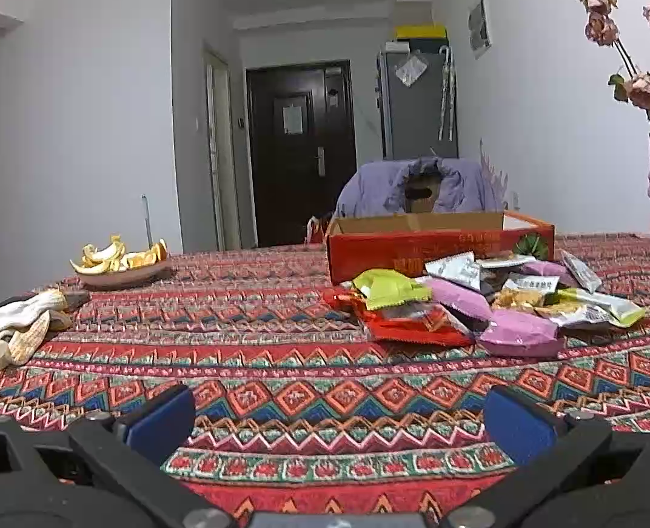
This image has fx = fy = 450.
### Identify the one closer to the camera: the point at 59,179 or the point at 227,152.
Out of the point at 59,179 and the point at 227,152, closest to the camera is the point at 59,179.

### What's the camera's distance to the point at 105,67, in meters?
Judging by eye, the point at 105,67 is 2.75 m from the camera.

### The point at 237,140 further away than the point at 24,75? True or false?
True.

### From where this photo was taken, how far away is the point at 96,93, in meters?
From where the picture was taken, the point at 96,93 is about 2.79 m away.

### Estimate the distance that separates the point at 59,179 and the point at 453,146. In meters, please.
Measured point to point, the point at 59,179 and the point at 453,146 are 2.96 m apart.

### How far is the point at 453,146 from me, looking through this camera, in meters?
The z-distance from the camera to the point at 453,146 is 3.22 m.

